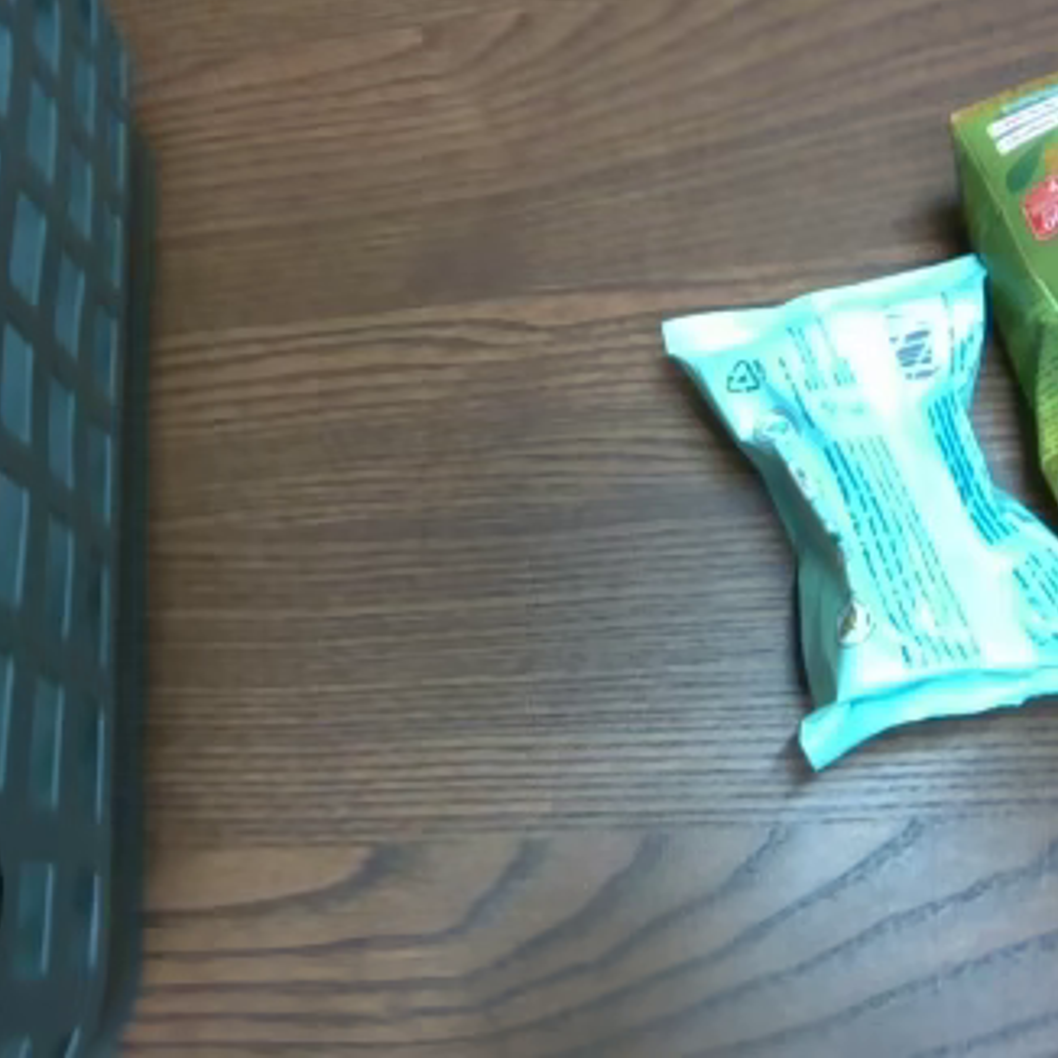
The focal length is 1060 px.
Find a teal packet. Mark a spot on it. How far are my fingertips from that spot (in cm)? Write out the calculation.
Where the fingertips would meet: pixel (519, 849), depth ≈ 9.5 cm
Teal packet: pixel (962, 621), depth ≈ 23.7 cm
Forward = object depth − fingertip depth = 23.7 − 9.5 = 14.2 cm
Right of the fingertips ≈ 9.9 cm
Down from the fingertips ≈ -0.1 cm
Total distance = √(forward² + right² + down²) = √(14.2² + 9.9² + (-0.1)²) = 17.3 cm
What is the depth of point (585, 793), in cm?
27.0
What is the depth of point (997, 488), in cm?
25.6
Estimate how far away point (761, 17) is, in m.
0.36
